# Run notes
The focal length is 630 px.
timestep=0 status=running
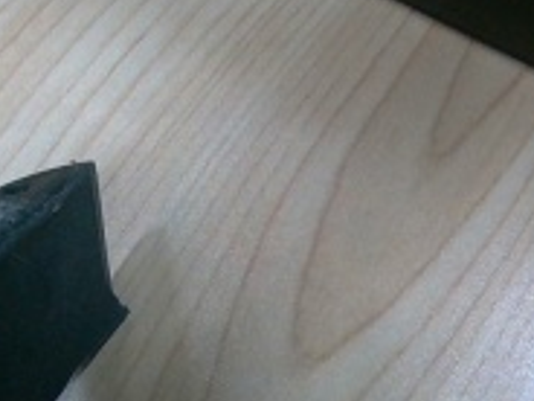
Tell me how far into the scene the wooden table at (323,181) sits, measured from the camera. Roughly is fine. 103mm.
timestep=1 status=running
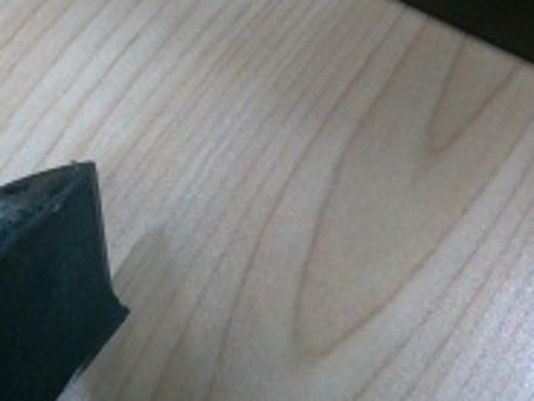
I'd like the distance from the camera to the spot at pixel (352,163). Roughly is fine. 104mm.
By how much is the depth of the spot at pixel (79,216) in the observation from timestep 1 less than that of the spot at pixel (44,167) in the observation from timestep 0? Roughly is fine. 28mm.
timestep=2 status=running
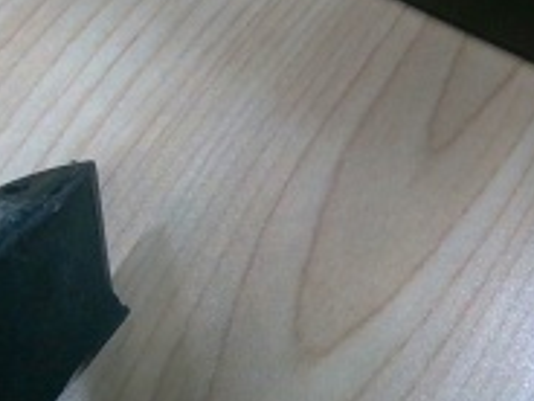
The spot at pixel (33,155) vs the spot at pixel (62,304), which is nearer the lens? The spot at pixel (62,304).
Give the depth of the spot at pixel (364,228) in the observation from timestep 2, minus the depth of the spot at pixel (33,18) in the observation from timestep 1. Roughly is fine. -24mm.
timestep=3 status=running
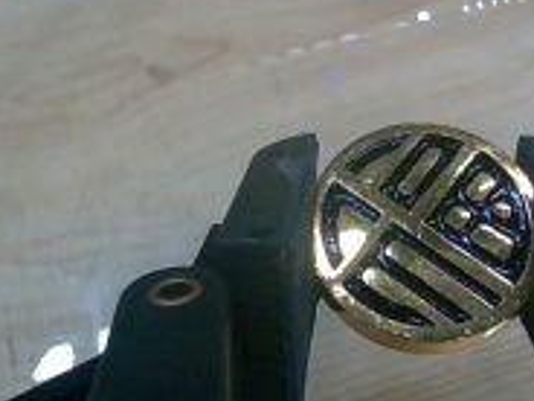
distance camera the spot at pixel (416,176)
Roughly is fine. 96mm.
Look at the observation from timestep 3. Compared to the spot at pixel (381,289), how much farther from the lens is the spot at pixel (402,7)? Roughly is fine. 103mm.
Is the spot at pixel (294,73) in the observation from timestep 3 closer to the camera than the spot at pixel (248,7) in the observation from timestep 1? Nope.
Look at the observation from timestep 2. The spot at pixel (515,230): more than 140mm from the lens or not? Nope.
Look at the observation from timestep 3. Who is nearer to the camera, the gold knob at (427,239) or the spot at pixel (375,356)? The gold knob at (427,239).
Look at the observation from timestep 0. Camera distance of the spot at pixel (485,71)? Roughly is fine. 107mm.
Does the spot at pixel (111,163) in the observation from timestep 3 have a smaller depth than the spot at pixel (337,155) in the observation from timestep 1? Nope.
